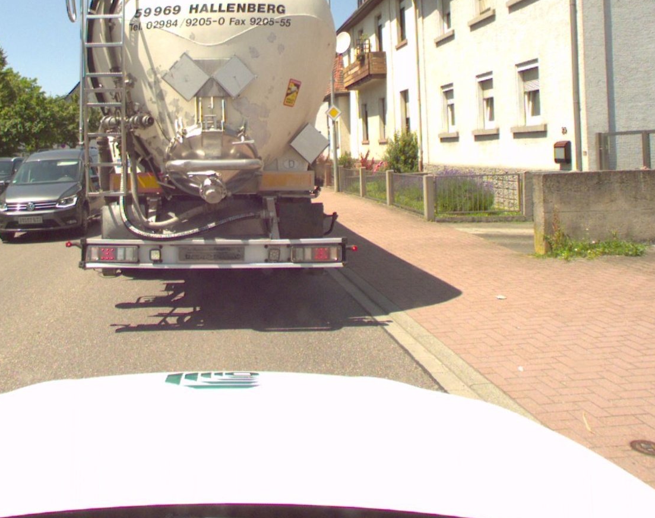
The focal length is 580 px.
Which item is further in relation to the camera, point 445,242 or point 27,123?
point 27,123

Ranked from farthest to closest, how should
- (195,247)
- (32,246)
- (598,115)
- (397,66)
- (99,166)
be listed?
(397,66), (598,115), (32,246), (195,247), (99,166)

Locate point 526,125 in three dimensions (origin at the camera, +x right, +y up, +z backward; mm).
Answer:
(4357, 3043, -14018)

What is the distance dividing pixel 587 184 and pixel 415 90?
1313 centimetres

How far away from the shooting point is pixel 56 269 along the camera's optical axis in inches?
296

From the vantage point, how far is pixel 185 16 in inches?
188

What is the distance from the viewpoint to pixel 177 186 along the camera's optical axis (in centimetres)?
555

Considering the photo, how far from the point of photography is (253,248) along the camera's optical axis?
524cm

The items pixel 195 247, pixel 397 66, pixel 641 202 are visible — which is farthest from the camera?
pixel 397 66

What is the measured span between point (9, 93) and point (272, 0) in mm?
42080

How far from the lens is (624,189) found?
8.35m

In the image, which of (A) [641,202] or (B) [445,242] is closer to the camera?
(A) [641,202]

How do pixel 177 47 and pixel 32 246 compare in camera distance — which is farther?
pixel 32 246

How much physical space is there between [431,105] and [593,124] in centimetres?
793

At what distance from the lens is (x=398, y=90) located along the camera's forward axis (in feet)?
72.9

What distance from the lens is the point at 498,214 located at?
13.5 metres

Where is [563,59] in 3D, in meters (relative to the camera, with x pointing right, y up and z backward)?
(4.67, 4.03, -12.47)

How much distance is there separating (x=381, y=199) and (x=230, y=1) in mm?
10942

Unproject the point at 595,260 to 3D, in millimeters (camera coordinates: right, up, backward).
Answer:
(3045, 61, -7768)

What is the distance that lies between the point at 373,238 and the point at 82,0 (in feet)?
21.7

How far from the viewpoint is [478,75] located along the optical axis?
633 inches

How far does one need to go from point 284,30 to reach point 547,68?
9620mm

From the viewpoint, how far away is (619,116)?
39.8 feet
